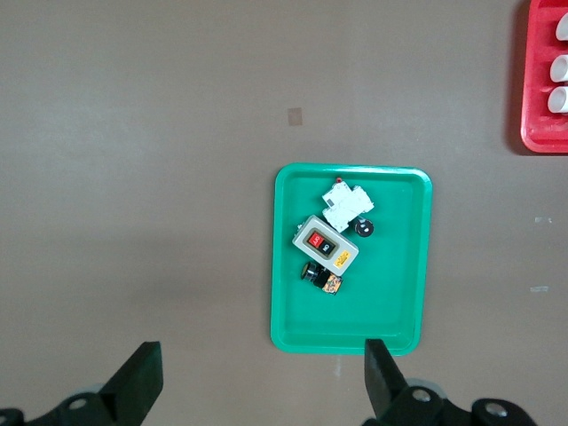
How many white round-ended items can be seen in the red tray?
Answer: Three
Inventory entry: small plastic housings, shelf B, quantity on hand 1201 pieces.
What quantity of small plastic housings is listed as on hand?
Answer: The entry lists 1201 pieces on hand.
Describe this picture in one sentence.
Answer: A green tray holding a few small parts, including a white box with a red and a black button, sits on a grey-brown surface, with black robot arm parts at the bottom and part of a red tray with white round items in the top right corner.
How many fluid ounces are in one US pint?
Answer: 16 fluid ounces
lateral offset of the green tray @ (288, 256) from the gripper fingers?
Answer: 1.3 cm right
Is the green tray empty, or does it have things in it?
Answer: The green tray has a few small parts in it.
